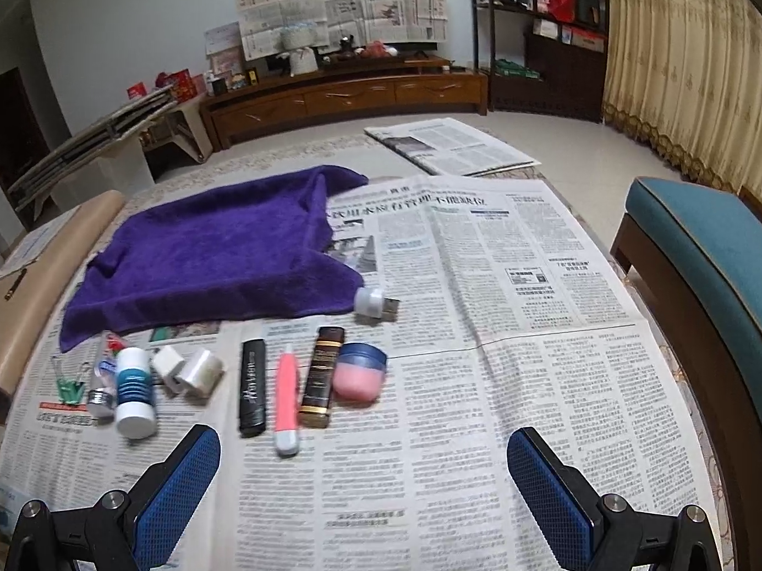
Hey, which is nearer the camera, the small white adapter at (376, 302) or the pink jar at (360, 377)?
pink jar

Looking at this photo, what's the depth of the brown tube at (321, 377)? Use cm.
24.0

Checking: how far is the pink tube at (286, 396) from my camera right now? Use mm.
232

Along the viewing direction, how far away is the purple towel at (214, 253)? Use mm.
366

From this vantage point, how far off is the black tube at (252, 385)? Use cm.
24.1

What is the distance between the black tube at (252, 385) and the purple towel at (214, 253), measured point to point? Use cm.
20.5

